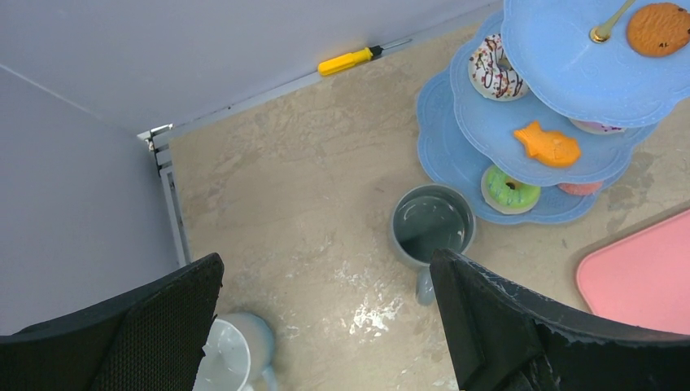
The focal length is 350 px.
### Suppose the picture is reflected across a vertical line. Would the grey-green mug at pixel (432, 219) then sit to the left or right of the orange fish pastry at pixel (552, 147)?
right

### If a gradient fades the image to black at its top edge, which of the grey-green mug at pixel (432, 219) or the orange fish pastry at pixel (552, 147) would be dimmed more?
the orange fish pastry

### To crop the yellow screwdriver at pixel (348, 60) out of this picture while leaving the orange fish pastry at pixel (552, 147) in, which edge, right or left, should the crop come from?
left

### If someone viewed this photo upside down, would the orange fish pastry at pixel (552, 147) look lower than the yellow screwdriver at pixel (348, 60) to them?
no

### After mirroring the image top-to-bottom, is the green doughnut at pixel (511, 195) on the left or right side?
right

